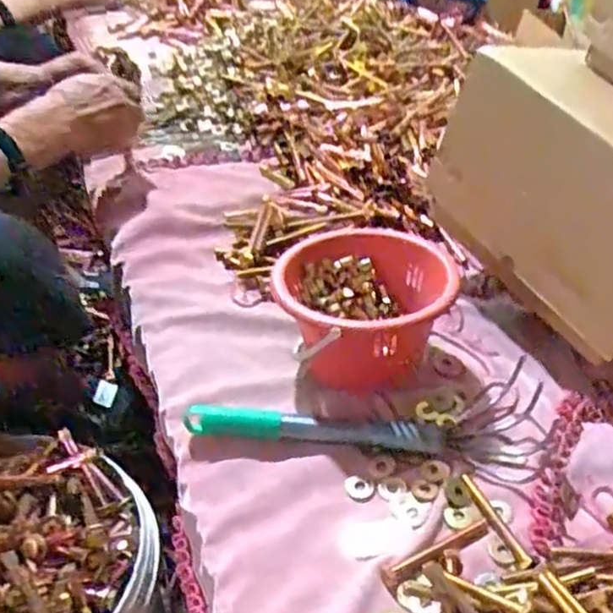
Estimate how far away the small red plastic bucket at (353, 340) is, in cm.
66.3
